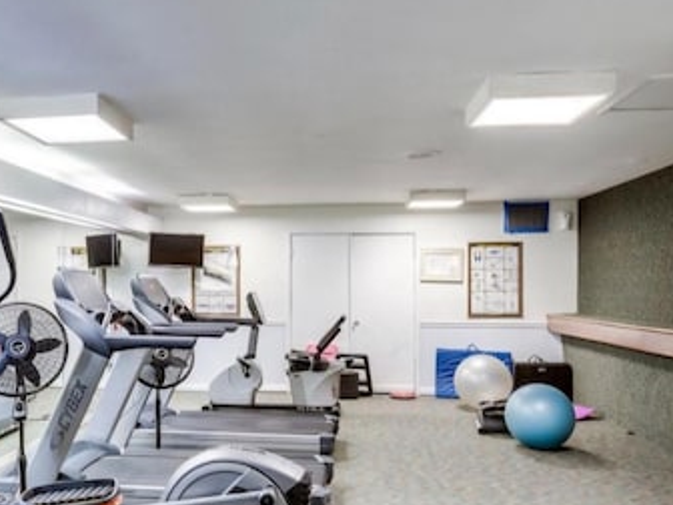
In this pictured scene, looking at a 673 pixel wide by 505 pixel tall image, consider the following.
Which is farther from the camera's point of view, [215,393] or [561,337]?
[561,337]

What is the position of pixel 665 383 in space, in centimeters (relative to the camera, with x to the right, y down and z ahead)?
(266, 109, 541)

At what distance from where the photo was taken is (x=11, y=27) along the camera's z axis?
7.69 feet

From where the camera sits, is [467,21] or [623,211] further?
[623,211]

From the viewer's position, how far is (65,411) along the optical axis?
2990 millimetres

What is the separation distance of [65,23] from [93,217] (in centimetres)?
361

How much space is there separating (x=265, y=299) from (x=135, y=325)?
3983 mm

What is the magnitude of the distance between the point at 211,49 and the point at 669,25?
5.89 feet

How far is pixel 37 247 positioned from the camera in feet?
18.1

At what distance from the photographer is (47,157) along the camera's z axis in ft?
15.3

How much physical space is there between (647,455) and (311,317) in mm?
3903

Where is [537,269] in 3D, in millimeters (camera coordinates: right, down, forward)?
(2340, 226, 7764)

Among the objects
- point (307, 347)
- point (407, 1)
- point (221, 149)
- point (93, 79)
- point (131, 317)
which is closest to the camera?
point (407, 1)

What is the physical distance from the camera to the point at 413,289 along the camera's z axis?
25.5 ft

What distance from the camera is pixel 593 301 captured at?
7258 millimetres

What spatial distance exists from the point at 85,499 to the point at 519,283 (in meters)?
6.39

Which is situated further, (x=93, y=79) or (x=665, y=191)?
(x=665, y=191)

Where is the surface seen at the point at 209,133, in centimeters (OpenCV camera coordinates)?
(-84, -77, 405)

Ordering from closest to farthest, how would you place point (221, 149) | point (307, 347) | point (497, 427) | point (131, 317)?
point (131, 317) → point (221, 149) → point (497, 427) → point (307, 347)

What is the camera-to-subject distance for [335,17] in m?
2.40

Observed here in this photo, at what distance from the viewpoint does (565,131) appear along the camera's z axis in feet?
14.3

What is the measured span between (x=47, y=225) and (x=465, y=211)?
4785 millimetres

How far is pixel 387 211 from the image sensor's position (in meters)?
7.83
